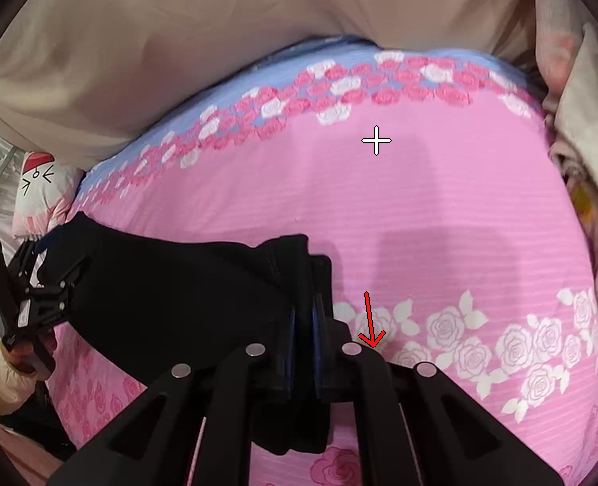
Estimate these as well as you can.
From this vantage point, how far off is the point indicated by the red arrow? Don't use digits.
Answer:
one hundred ten millimetres
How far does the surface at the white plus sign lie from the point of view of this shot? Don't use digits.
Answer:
one hundred sixty-six millimetres
